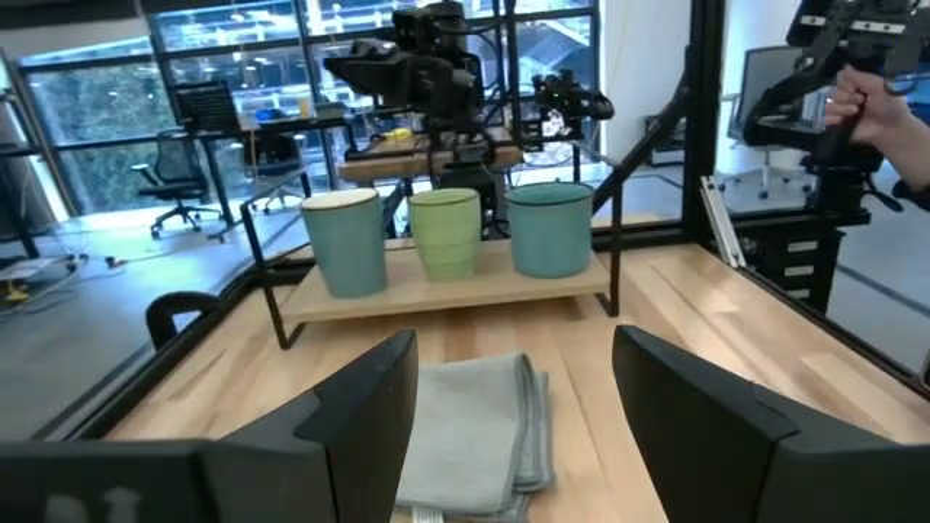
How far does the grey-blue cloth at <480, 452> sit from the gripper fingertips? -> 27.6 cm
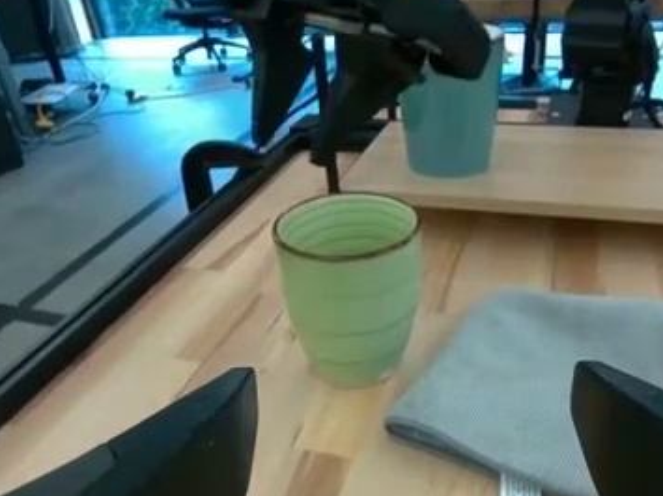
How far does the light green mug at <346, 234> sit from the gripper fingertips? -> 28.7 cm
